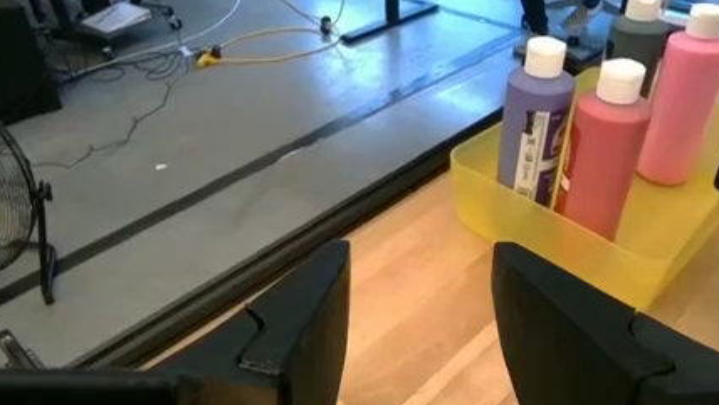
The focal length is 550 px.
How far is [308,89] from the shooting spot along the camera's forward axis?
2538mm

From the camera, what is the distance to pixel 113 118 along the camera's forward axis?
2401 mm

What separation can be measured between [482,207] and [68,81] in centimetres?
280.8

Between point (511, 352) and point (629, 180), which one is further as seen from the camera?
point (629, 180)

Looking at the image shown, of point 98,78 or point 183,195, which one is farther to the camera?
point 98,78

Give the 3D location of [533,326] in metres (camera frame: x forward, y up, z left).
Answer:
(0.085, -0.019, -0.027)

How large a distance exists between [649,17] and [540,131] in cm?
17.7

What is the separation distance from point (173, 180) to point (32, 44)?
0.97 metres

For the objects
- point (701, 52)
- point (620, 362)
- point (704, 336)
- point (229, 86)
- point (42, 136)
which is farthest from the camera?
point (229, 86)

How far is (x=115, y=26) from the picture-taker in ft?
9.60

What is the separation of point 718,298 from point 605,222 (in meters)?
0.10

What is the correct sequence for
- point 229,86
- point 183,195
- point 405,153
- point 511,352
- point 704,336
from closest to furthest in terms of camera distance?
point 511,352, point 704,336, point 183,195, point 405,153, point 229,86

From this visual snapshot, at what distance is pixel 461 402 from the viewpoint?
350mm

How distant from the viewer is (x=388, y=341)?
15.29 inches

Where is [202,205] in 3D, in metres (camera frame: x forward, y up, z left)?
(1.888, -0.009, 0.541)

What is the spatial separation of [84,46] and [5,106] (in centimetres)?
78.6

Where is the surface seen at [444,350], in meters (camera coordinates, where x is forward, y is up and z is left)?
(0.381, -0.102, -0.059)

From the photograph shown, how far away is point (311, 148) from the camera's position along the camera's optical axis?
2.14 m

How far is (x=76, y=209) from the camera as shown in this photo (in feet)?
6.23

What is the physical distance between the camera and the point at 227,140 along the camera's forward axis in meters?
2.22

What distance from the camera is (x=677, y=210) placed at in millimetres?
480

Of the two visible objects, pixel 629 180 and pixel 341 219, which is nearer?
pixel 629 180

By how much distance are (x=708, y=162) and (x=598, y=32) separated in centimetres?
267.3
